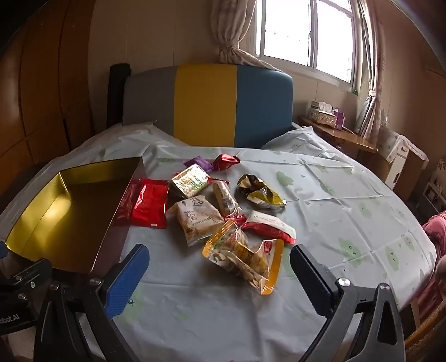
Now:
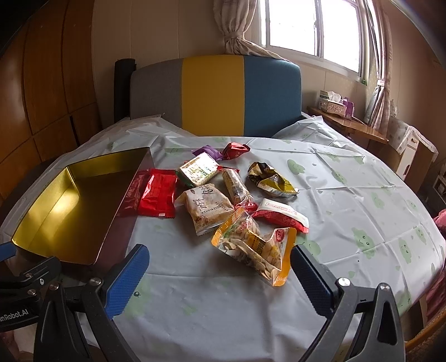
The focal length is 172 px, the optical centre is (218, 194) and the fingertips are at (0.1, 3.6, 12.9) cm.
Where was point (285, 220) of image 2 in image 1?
[273, 231]
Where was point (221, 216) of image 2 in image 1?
[211, 228]
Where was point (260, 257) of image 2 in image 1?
[249, 268]
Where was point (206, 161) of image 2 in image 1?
[197, 172]
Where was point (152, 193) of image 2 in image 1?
[144, 203]
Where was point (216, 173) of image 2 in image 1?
[206, 184]
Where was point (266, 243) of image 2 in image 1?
[254, 254]
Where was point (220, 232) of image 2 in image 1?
[211, 243]
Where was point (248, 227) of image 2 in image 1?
[237, 239]
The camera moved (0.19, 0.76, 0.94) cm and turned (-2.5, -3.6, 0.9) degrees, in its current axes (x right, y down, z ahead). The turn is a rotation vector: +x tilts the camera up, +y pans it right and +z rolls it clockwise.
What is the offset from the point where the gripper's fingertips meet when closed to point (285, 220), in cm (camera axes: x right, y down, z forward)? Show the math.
Same point in image 1: (273, 231)
Lens distortion: small
With the camera's turn undone = (273, 231) rotated by (2.5, 3.6, -0.9) degrees = (285, 223)
Parallax in y = 223 - 220 = 3 px, too small to triangulate
Estimated depth ≈ 24.2 cm
Right of the camera ≈ 10.1 cm
Down from the camera ≈ 3.9 cm
From the fingertips = (right, down, depth) - fingertips = (10.1, 3.9, 24.2) - (0.1, 3.6, 12.9) = (10.0, 0.3, 11.3) cm
Between the fingers? no
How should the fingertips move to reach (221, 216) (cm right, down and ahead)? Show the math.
Same point in image 1: (211, 228)
Lens distortion: small
With the camera's turn undone = (211, 228) rotated by (2.5, 3.6, -0.9) degrees = (222, 220)
Parallax in y = 220 - 216 = 4 px, too small to triangulate
Estimated depth ≈ 24.8 cm
Right of the camera = (x - centre x) · depth / focal length = (221 - 218) · 24.8 / 172 = 0.4 cm
Down from the camera = (y - centre y) · depth / focal length = (216 - 194) · 24.8 / 172 = 3.2 cm
From the fingertips = (right, down, depth) - fingertips = (0.4, 3.2, 24.8) - (0.1, 3.6, 12.9) = (0.3, -0.4, 11.9) cm
Between the fingers? no
